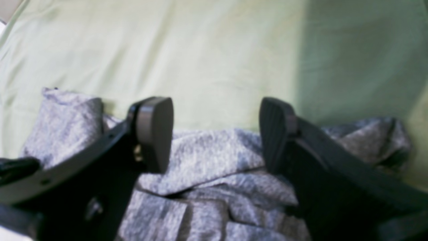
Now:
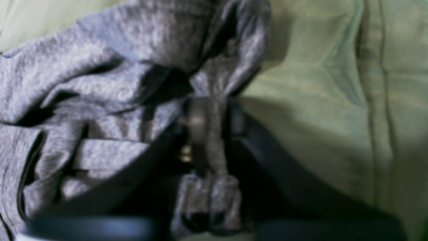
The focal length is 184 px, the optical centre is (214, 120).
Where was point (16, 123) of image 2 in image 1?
[165, 195]
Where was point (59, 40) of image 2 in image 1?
[214, 137]
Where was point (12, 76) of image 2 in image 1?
[171, 157]
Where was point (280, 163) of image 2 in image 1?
on the gripper
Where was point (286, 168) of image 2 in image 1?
on the gripper
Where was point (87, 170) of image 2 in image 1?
out of view
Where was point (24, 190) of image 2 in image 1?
out of view
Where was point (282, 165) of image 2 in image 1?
on the gripper
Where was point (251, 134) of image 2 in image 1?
on the gripper
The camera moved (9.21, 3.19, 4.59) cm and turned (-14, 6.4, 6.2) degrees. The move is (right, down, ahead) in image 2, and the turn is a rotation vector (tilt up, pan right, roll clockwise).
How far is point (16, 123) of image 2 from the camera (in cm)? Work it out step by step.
Match in image 1: (165, 195)
Lens distortion: too large to triangulate
Estimated depth ≈ 13.9 cm
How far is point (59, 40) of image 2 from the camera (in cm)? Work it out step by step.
Match in image 1: (214, 137)
Lens distortion: small
With the camera's turn undone = (214, 137) rotated by (14, -6.4, -6.2) degrees = (193, 93)
Parallax in x = 193 - 59 = 134 px
Pixels from centre = 193 - 214 = -21 px
Depth = (focal length · move right - pixels from centre · move ahead) / parallax = (184 · 9.21 - (-21) · 4.59) / 134 = (1694.64 - (-96.39)) / 134 = 1791.03 / 134 = 13.4 cm
